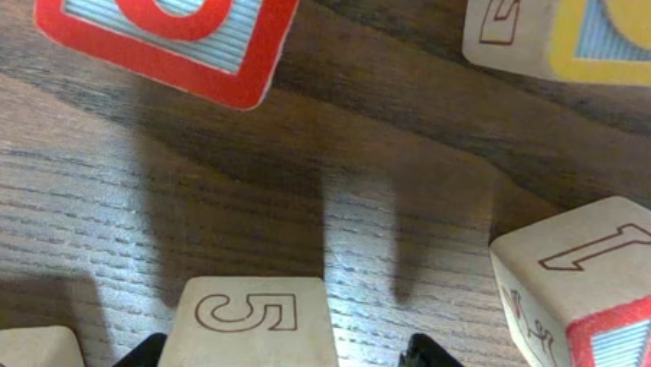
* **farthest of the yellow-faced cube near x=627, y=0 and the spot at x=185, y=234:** the spot at x=185, y=234
